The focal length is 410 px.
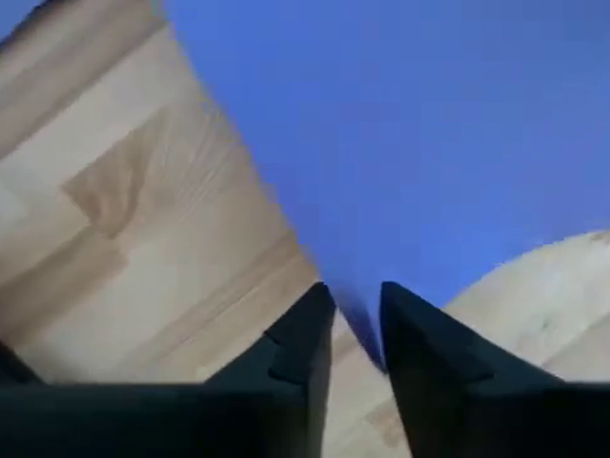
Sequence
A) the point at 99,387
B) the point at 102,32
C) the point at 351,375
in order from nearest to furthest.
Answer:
the point at 99,387
the point at 102,32
the point at 351,375

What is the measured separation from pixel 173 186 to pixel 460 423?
16.3cm

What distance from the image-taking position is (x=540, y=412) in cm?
4.1

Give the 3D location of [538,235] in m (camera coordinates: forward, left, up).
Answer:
(0.212, -0.124, -0.004)

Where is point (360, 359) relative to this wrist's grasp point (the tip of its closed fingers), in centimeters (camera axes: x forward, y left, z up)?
(10.9, -1.5, -4.9)

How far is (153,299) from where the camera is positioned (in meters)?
0.199

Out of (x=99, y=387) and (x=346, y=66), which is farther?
(x=346, y=66)

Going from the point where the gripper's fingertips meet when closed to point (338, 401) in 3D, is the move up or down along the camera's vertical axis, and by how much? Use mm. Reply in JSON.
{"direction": "down", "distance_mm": 73}

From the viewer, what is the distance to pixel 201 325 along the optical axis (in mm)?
204

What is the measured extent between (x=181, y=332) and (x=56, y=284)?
2.38 inches

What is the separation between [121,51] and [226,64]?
0.044 metres

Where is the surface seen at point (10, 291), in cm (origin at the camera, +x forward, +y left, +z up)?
(19.2, 13.4, -2.9)

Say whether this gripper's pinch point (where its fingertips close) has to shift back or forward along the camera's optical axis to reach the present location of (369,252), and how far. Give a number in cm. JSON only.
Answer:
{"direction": "forward", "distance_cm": 9.7}

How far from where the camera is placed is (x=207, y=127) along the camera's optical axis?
18.7 cm

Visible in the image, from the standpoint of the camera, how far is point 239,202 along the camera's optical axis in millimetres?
195

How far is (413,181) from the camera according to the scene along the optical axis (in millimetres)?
199

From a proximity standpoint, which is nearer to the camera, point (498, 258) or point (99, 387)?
point (99, 387)

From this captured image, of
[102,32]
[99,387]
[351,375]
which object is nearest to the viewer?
[99,387]

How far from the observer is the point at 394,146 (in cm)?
19.5

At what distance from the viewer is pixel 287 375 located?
0.060 meters

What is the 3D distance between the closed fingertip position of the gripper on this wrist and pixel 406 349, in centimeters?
2.7

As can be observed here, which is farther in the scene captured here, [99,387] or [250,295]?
[250,295]

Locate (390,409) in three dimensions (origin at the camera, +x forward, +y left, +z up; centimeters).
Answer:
(22.6, -4.8, -10.0)

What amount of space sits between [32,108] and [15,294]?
0.084 meters

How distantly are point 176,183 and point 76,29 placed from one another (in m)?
0.074

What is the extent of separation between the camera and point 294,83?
0.185 m

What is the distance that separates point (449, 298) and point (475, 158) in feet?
0.241
